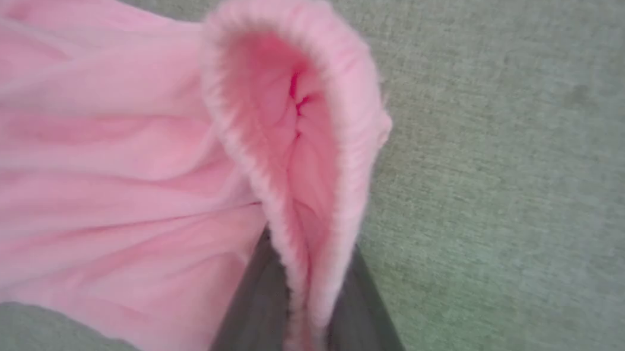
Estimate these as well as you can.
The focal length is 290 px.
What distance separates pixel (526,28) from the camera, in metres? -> approximately 0.087 metres
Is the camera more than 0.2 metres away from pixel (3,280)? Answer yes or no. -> no
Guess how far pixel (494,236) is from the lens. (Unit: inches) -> approximately 3.6 inches
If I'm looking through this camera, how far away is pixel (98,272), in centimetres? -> approximately 11.5 centimetres
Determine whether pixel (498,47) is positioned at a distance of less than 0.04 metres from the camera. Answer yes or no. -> no
